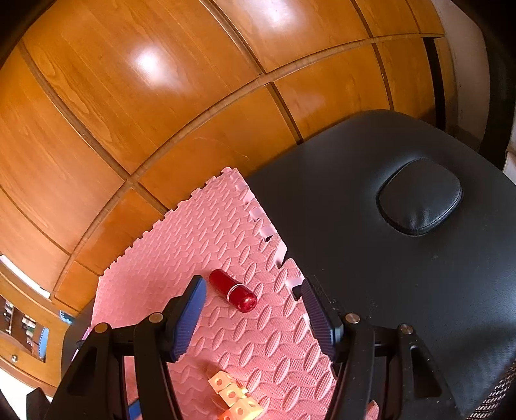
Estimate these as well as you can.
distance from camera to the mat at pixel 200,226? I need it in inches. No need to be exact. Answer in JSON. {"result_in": 14}
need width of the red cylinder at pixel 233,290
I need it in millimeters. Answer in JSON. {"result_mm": 26}
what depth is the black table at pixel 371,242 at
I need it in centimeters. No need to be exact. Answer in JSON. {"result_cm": 21}
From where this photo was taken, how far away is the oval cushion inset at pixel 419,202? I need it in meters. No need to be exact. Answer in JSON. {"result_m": 0.19}
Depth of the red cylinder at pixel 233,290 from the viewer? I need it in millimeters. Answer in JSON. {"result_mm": 206}
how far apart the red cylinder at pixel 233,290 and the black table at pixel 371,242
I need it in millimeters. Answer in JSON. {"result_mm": 170}
